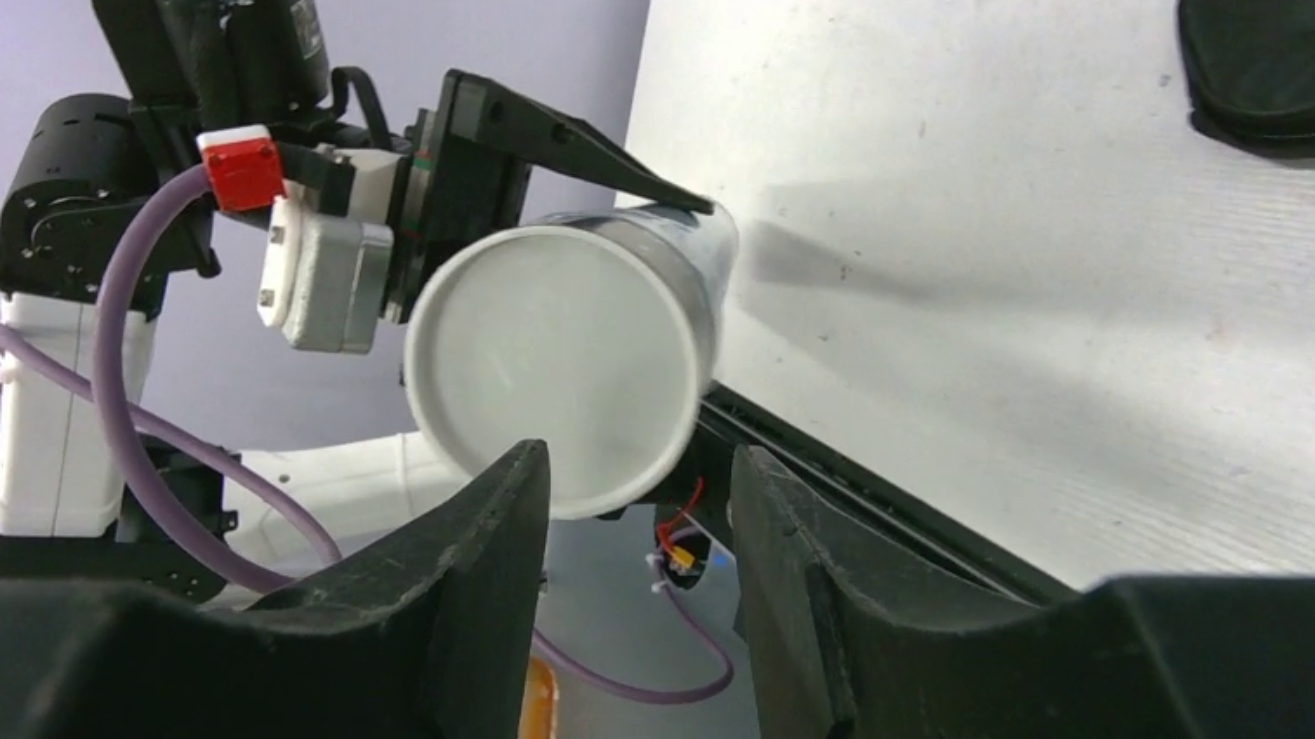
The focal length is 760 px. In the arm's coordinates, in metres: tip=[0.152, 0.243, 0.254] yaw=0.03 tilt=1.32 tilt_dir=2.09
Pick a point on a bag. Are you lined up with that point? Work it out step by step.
Bag: at (1284, 6)
Spot straight below the gripper: (1253, 463)
Offset right in the image ≈ 0.033 m
Offset up in the image ≈ 0.157 m
Image right, in the arm's axes = (cos(yaw), sin(yaw)) = (cos(0.03), sin(0.03)) = (1.000, 0.030)
Image up, in the arm's axes = (-sin(yaw), cos(yaw)) = (-0.030, 1.000)
Move = offset right × image right + offset up × image up = 0.033 × (1.000, 0.030) + 0.157 × (-0.030, 1.000) = (0.028, 0.158) m
Goal = tip + move = (0.152, 0.243) + (0.028, 0.158) = (0.180, 0.401) m
Length of the move = √(0.028² + 0.158²) = 0.160 m
Lined up (within 0.02 m)? 0.160 ≥ 0.02, so no
